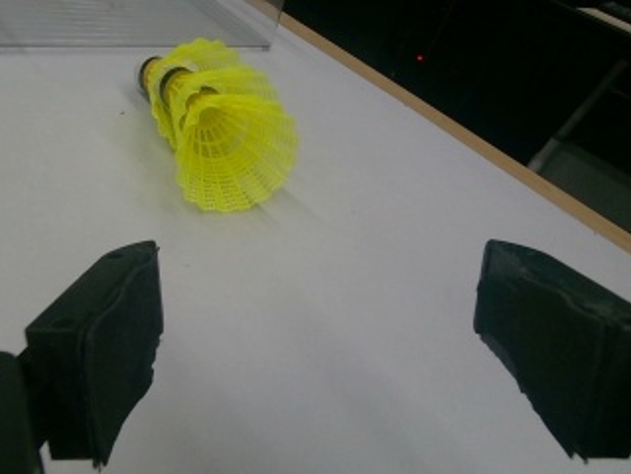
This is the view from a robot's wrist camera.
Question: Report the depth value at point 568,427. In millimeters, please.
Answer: 74mm

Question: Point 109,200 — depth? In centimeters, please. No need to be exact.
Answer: 20cm

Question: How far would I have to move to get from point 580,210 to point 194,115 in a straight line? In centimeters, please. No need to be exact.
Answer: 39cm

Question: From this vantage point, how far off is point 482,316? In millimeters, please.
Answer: 95mm

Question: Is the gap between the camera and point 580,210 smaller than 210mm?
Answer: no

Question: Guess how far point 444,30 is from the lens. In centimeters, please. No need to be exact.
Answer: 179cm

